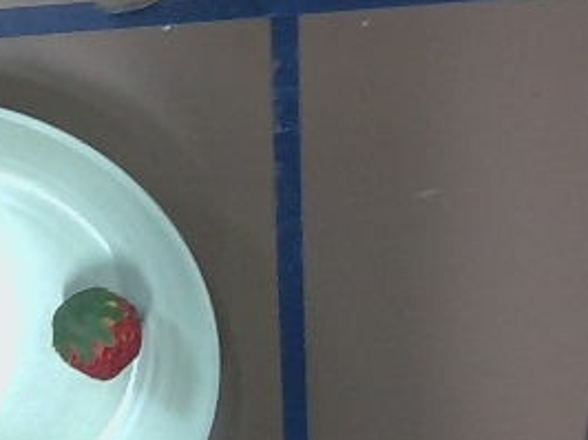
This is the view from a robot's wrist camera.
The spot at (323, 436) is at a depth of forty-one centimetres.
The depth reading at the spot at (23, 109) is thirty-five centimetres.
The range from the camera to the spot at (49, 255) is thirty-seven centimetres.
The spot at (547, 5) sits thirty-six centimetres from the camera.
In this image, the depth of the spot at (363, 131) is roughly thirty-seven centimetres.
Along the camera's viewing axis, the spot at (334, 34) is thirty-six centimetres out.
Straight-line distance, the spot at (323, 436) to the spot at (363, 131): thirteen centimetres.
